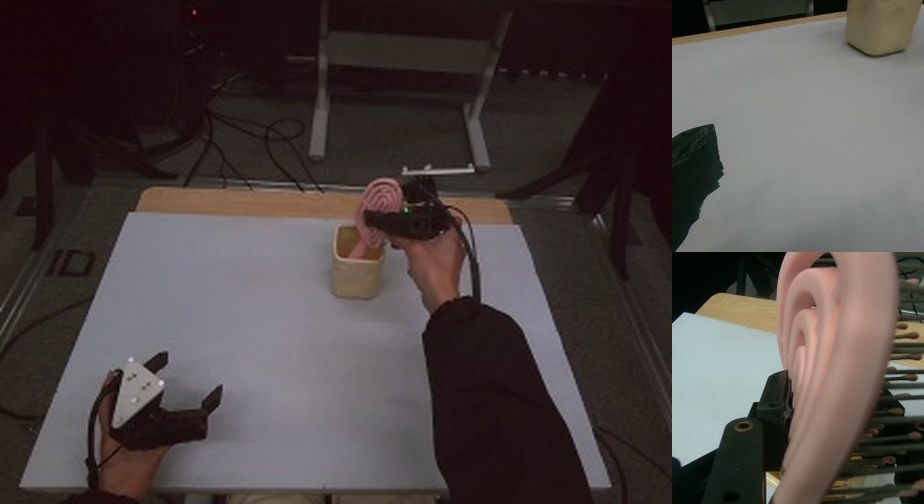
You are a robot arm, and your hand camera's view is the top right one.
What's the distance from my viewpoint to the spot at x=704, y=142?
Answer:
3.2in
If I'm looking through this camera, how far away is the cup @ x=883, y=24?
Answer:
11.7in
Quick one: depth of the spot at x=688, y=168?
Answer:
2.8in
